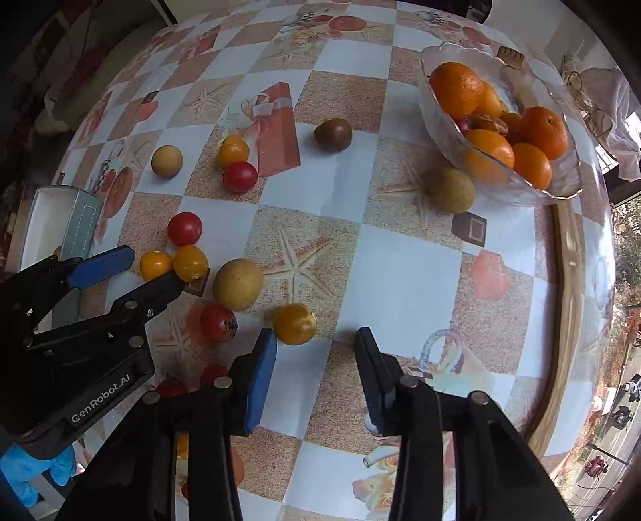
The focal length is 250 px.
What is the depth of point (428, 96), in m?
0.10
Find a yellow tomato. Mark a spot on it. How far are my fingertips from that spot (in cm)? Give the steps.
Where the fingertips would meet: at (316, 341), depth ≈ 12.9 cm
Yellow tomato: at (295, 323), depth ≈ 11.7 cm
Forward = object depth - fingertip depth = 11.7 - 12.9 = -1.2 cm
Right of the fingertips ≈ -1.0 cm
Down from the fingertips ≈ -1.3 cm
Distance = sqrt(forward^2 + right^2 + down^2) = sqrt((-1.2)^2 + (-1.0)^2 + (-1.3)^2) = 2.0 cm
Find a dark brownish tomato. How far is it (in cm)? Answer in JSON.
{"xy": [333, 134], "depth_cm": 12.8}
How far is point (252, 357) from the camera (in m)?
0.09
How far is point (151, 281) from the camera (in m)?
0.12
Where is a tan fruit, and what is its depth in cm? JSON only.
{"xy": [450, 188], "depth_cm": 11.1}
